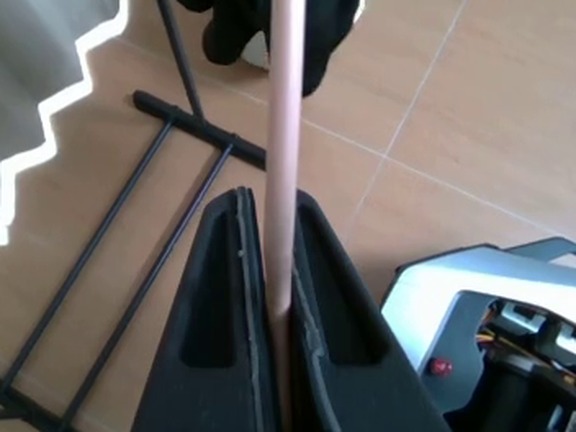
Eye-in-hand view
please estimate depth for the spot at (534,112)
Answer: 4.2 feet
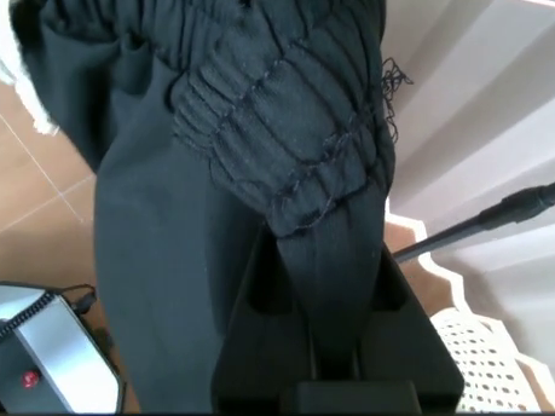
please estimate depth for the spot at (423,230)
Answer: 4.1 feet
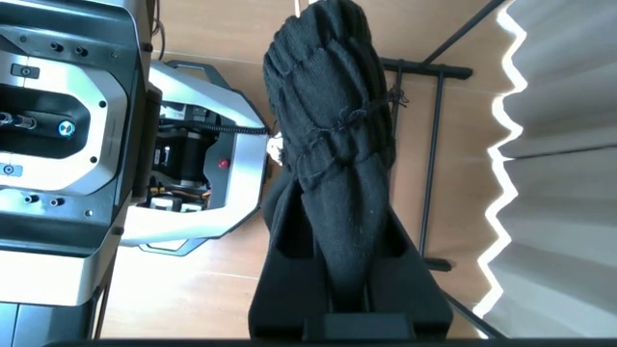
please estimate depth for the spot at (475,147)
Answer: 3.7 feet
